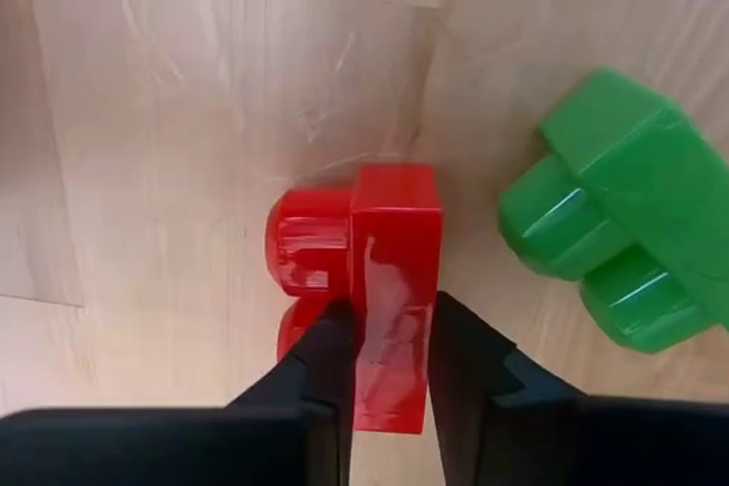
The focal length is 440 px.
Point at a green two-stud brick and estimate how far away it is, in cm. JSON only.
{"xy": [632, 218], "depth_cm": 8.0}
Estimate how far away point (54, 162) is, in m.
0.113
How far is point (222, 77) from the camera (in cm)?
10.2
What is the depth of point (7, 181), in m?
0.116
